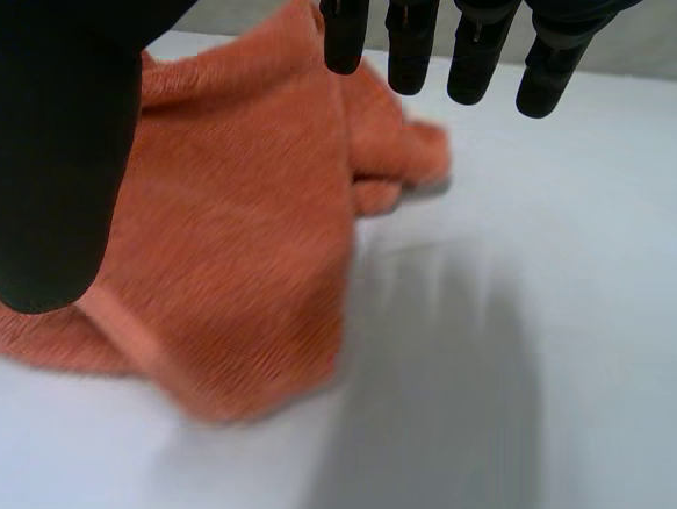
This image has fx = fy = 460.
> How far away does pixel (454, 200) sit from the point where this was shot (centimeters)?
31.2 centimeters
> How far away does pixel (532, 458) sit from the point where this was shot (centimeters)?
16.4 centimeters
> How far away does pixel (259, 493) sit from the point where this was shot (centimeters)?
15.7 centimeters
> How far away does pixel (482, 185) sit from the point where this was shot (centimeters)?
33.1 centimeters
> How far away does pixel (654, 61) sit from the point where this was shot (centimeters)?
59.9 centimeters
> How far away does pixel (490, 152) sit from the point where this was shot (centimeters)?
37.8 centimeters
